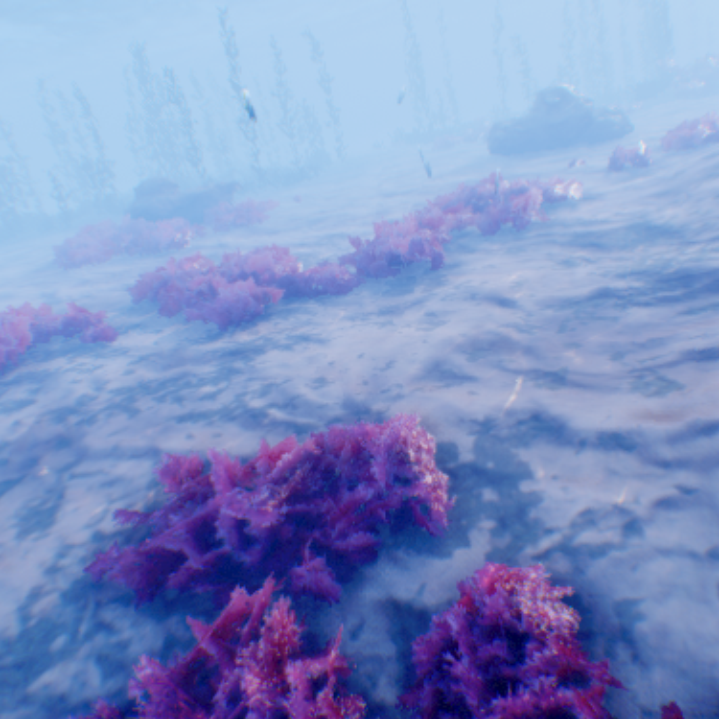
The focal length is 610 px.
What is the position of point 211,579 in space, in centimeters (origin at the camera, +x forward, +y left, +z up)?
(451, 105, -157)

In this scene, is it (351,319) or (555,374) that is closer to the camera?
(555,374)

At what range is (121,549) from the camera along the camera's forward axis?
4.77m

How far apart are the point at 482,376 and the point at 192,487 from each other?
2.79 m

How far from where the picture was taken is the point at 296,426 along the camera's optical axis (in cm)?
579

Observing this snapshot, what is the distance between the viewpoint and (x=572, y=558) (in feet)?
12.3

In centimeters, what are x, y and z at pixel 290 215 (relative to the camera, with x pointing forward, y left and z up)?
(1925, 213, 456)

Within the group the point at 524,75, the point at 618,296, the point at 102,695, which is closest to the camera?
the point at 102,695

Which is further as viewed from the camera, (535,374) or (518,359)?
(518,359)

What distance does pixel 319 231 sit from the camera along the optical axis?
15.5m

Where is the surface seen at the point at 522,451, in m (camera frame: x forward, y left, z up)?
(4.64, -1.25, -0.69)

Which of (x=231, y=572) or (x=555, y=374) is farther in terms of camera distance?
(x=555, y=374)

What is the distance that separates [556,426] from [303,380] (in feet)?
9.55

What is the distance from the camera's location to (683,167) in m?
12.2

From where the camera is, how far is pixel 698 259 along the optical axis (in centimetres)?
735

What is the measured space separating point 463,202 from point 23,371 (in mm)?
8833

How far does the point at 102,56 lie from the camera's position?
203ft

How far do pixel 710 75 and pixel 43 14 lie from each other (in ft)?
137

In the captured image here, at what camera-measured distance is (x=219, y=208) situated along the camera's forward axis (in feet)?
71.4

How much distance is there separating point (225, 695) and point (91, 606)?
1.61 metres

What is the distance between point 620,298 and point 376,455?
4.05 m

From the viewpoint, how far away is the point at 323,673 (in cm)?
367

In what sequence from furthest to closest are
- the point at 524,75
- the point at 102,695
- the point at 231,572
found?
the point at 524,75 > the point at 231,572 > the point at 102,695
